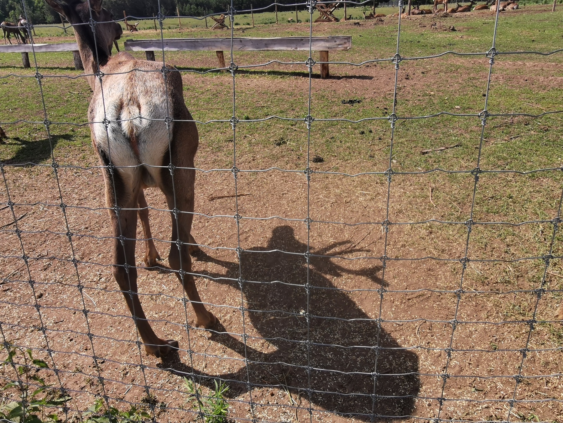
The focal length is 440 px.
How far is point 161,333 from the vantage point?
3903 millimetres

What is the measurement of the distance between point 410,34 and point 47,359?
18.4 metres

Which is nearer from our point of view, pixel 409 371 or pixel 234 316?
pixel 409 371

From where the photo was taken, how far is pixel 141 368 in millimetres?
3434

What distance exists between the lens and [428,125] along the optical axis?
7.74 meters

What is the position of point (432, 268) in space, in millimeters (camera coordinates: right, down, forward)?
(1549, 583, 4480)

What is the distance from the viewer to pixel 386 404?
3137 millimetres

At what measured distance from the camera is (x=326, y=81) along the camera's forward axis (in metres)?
11.1

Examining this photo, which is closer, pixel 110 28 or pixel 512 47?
pixel 110 28

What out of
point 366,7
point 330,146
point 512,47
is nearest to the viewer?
point 330,146

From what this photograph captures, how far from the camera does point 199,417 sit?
299cm

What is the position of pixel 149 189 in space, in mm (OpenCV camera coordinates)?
(-1993, -340, 6610)

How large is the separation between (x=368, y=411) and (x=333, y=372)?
421 millimetres

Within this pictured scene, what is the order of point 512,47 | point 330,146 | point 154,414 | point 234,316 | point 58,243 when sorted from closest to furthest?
1. point 154,414
2. point 234,316
3. point 58,243
4. point 330,146
5. point 512,47

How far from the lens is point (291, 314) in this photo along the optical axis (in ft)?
12.5

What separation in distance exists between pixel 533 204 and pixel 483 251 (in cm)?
125

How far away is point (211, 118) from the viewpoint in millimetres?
8641

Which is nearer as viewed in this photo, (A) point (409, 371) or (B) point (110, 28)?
(A) point (409, 371)

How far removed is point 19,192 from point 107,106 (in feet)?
12.7

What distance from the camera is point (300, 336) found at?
12.5 ft

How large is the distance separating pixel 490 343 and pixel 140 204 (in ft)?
11.7

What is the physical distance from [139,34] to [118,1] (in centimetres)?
965

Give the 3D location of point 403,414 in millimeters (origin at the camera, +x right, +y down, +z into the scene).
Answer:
(855, 1418, 3062)
